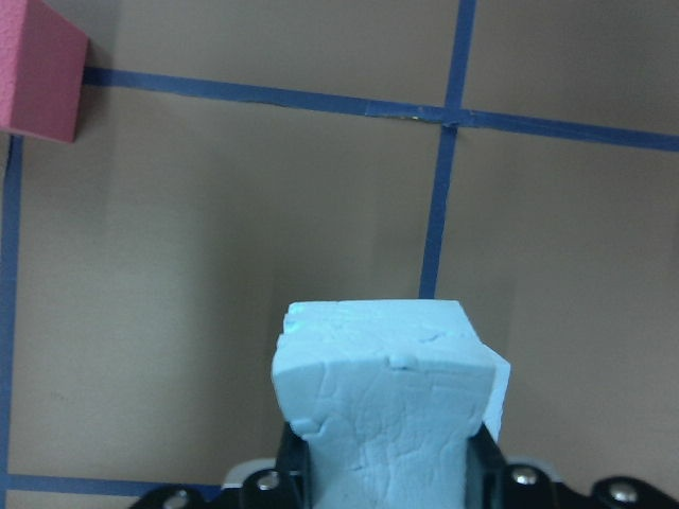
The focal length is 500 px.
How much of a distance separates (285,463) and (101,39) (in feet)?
0.828

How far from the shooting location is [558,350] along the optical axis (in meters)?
0.317

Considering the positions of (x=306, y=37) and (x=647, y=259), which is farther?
(x=647, y=259)

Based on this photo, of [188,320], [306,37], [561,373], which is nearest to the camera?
[306,37]

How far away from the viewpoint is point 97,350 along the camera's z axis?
0.295 meters

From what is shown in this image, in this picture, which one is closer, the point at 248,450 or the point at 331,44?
the point at 331,44

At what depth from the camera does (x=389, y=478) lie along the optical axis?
0.443ft

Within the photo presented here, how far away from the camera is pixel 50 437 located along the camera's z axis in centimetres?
30.2

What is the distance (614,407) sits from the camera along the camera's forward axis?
32.7 cm

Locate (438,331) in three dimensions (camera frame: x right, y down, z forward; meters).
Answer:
(0.027, 0.023, 0.148)

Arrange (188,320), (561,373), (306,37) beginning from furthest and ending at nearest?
(561,373), (188,320), (306,37)

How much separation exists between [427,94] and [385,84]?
25 mm

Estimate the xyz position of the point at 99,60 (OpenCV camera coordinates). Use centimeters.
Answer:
(-13.5, -10.5, 26.9)

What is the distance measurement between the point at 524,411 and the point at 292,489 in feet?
0.832

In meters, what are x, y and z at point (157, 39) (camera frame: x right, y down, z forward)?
(-0.104, -0.116, 0.270)

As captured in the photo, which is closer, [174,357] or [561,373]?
[174,357]

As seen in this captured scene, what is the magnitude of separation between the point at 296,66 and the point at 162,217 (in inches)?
4.52

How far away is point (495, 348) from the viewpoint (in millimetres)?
313

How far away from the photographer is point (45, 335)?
292 mm

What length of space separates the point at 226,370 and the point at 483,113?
8.53 inches

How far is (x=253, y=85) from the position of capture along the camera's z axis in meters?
0.277

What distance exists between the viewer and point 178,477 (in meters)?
0.312

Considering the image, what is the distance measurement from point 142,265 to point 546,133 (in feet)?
0.820
